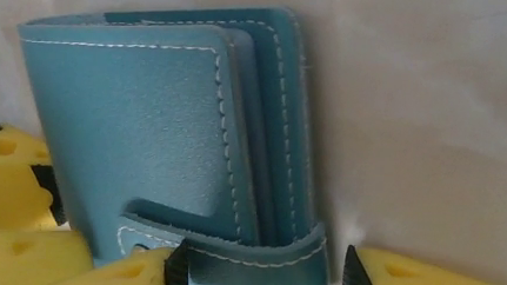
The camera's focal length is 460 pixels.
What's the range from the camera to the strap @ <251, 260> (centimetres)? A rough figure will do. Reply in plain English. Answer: Measured from the camera, the strap @ <251, 260> is 9 cm away.
